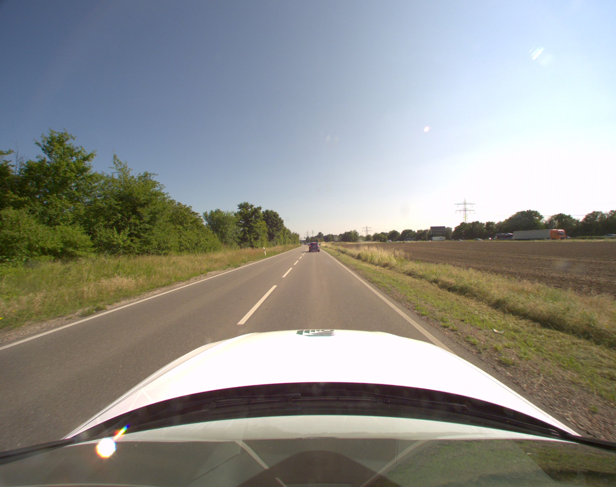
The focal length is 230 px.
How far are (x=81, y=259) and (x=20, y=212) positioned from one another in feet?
8.01

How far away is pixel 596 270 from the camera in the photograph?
13.2 meters

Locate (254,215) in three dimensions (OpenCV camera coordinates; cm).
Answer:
(-836, -382, 3334)

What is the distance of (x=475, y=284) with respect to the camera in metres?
6.89

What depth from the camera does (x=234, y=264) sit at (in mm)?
17064

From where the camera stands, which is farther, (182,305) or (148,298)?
(148,298)

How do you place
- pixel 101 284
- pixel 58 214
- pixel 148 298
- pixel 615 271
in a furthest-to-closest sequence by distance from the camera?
1. pixel 615 271
2. pixel 58 214
3. pixel 101 284
4. pixel 148 298

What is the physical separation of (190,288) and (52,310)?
3.17 m

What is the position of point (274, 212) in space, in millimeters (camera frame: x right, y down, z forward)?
(-8875, -6950, 54291)

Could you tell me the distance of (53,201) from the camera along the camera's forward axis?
955 cm

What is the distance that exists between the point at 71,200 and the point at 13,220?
222 centimetres

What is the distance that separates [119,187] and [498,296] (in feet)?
52.1

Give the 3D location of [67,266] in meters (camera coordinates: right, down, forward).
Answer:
(-8.82, 0.88, 8.30)

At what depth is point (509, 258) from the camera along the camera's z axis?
24505mm

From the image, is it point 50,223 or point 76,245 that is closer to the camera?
point 76,245

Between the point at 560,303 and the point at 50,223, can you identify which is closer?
the point at 560,303

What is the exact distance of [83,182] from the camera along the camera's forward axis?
10741mm

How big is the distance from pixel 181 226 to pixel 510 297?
19.1m

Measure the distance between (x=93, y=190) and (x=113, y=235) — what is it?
2176 millimetres

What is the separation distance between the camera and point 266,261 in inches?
753

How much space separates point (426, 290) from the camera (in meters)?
7.38

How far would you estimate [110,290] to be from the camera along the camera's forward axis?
744 centimetres

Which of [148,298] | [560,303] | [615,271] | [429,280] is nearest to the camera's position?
[560,303]
